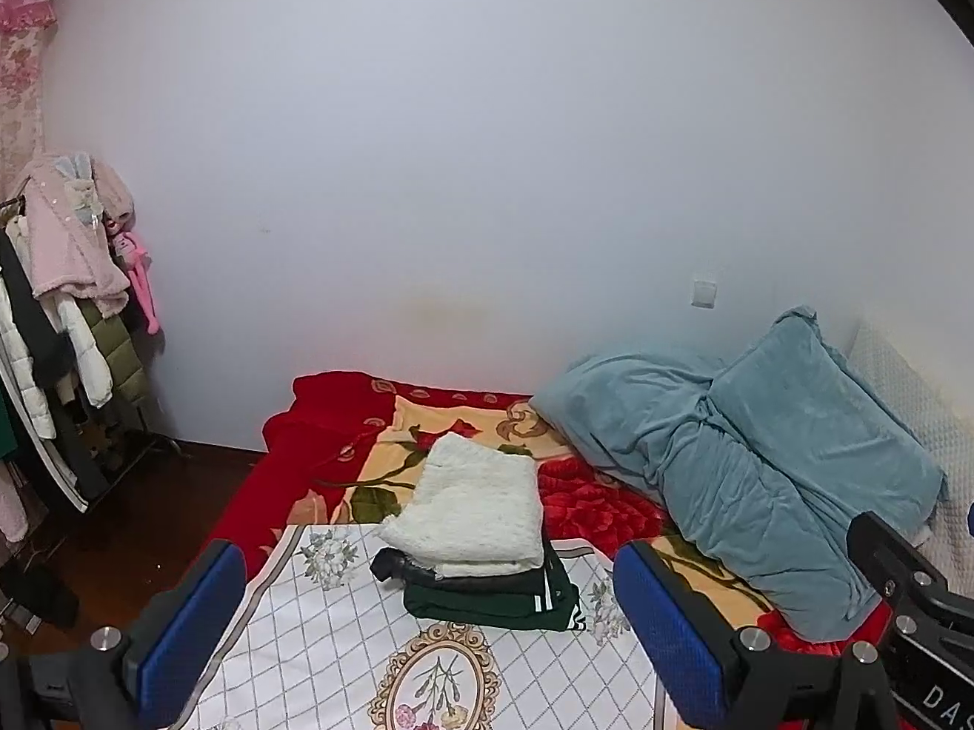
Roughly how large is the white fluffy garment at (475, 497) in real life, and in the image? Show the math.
Real span ≈ 24.8 cm
Opposite edges: (451, 577), (491, 448)
Apparent span = √((491 − 451)² + (577 − 448)²) = 135 px
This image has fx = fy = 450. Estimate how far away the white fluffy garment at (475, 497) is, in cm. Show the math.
Depth = focal length × real span ÷ apparent span = 450 × 24.8 ÷ 135 = 82.7 cm
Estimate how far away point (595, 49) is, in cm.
85.4
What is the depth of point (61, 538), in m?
1.250
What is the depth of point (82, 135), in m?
1.152
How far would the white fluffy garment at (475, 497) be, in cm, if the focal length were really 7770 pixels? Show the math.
Depth = focal length × real span ÷ apparent span = 7770 × 24.8 ÷ 135 = 1427.4 cm
